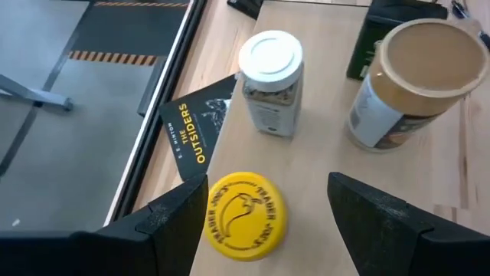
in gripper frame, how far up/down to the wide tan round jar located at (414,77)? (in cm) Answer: The TCP, moving up or down in the gripper frame to center on the wide tan round jar located at (414,77), needs to go 4.1 centimetres up.
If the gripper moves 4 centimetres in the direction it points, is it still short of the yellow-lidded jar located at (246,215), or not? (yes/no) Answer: No
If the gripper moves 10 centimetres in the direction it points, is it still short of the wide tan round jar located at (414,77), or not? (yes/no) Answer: No
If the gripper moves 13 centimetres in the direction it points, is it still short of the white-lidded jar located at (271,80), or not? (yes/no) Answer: No
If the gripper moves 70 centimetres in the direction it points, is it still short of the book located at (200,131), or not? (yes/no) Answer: No
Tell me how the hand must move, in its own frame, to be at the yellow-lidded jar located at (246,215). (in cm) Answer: In the end effector's own frame, reaching the yellow-lidded jar located at (246,215) takes a move of 1.0 centimetres left, 2.9 centimetres down and 1.7 centimetres forward.
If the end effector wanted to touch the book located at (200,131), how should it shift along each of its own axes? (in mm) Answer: In the end effector's frame, the offset from the fingertips to the book located at (200,131) is 89 millimetres left, 75 millimetres down and 305 millimetres forward.
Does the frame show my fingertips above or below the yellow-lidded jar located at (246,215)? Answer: In the frame, the fingertips are above the yellow-lidded jar located at (246,215).
